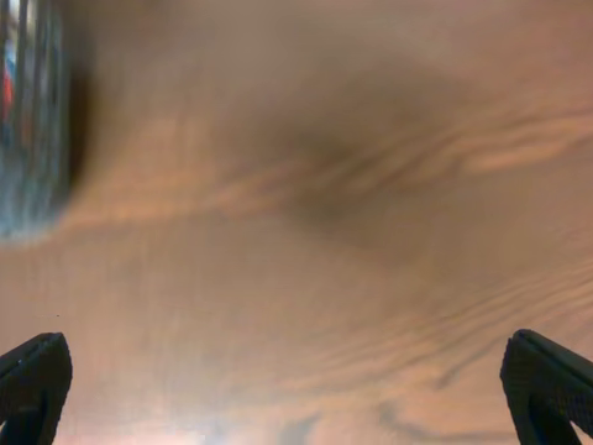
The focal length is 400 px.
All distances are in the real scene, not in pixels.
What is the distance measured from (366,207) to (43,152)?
0.270 m

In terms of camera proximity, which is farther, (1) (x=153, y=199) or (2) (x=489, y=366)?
(1) (x=153, y=199)

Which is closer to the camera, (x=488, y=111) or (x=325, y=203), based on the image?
(x=325, y=203)

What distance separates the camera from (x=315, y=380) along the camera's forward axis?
321 mm

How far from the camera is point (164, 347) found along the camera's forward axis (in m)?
0.324

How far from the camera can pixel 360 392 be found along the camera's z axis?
1.049 feet

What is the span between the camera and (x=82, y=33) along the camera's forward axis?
1.355 ft

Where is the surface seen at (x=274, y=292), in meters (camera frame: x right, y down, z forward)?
(-0.018, 0.059, 0.340)

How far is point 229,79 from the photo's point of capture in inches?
15.80

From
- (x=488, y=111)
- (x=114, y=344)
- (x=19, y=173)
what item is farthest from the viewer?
(x=488, y=111)

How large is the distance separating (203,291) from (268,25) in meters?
0.285

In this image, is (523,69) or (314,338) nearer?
(314,338)

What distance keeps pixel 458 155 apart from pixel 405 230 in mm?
95

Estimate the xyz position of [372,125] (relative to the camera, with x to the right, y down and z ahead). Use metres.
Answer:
(0.074, -0.094, 0.391)

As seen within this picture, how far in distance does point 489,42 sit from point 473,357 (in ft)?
1.056

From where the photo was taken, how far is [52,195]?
0.326 metres

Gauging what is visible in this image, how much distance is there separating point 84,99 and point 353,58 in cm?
27.4

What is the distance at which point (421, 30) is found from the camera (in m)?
0.427

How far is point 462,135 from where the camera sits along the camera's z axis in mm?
391

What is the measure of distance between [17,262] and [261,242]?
0.691 feet

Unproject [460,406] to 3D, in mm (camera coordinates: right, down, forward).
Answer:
(130, 146, 319)

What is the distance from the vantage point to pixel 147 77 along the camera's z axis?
40.0 centimetres

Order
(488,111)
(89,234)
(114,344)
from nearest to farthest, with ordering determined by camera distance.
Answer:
1. (114,344)
2. (89,234)
3. (488,111)
